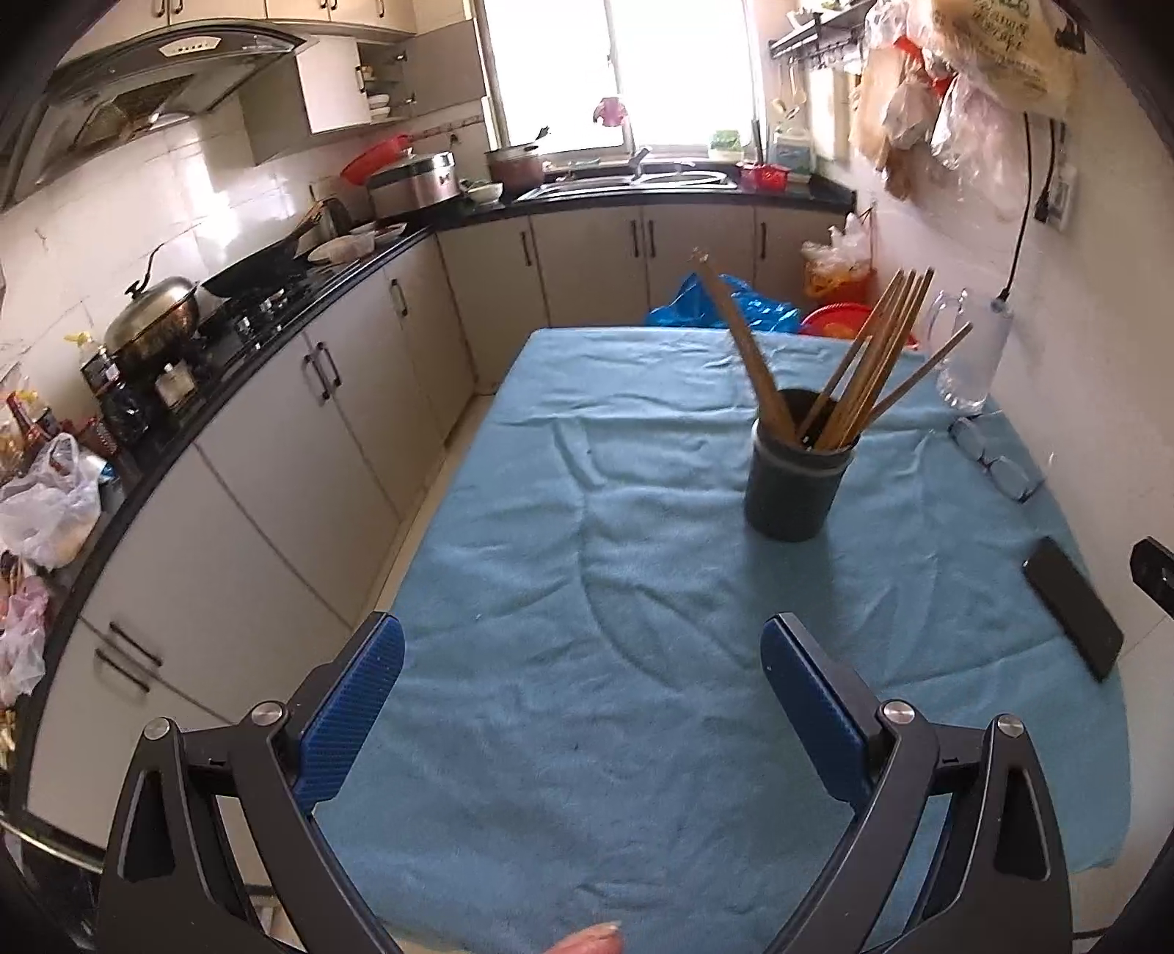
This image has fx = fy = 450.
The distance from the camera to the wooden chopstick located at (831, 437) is twenty-nine centimetres.
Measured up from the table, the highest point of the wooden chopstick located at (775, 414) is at nineteen centimetres.
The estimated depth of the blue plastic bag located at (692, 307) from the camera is ninety-four centimetres.
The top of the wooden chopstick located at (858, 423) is twenty centimetres above the table.
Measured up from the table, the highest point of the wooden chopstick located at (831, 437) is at seventeen centimetres.
